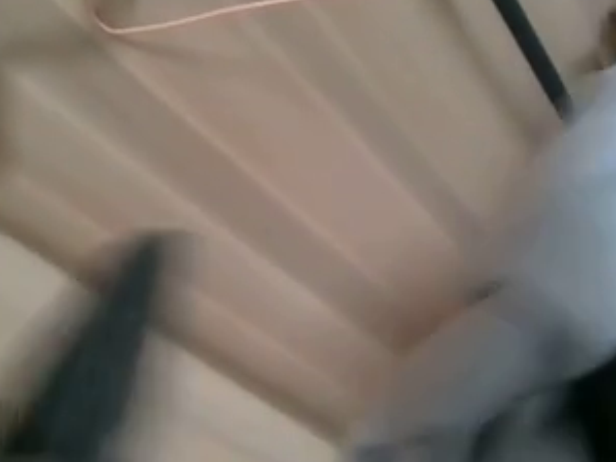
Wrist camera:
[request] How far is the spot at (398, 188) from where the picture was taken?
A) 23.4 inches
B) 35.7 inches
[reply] B) 35.7 inches
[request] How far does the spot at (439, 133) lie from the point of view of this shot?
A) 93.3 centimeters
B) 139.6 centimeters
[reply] A) 93.3 centimeters
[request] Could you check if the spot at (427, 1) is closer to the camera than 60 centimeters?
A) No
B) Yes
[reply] A) No
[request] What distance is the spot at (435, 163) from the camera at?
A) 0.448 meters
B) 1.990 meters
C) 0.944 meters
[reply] C) 0.944 meters
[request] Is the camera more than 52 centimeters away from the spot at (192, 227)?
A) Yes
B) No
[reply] A) Yes
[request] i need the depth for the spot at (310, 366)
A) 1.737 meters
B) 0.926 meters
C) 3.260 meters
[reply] B) 0.926 meters
